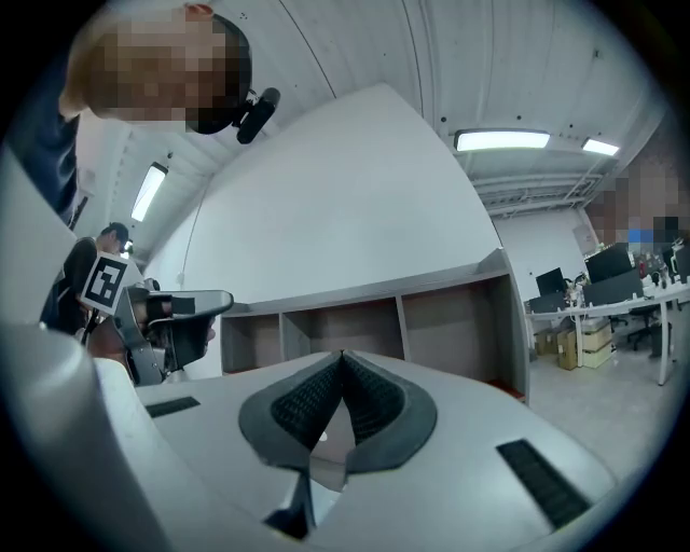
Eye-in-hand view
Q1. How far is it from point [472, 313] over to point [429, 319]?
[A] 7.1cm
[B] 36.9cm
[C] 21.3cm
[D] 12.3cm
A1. D

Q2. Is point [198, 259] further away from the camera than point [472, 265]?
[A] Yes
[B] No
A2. A

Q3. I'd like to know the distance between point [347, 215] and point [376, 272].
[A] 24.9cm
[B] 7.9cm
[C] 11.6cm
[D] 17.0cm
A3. A

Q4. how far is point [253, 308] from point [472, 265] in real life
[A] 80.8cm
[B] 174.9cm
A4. A

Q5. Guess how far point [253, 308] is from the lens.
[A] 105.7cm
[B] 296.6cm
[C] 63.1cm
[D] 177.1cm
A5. C

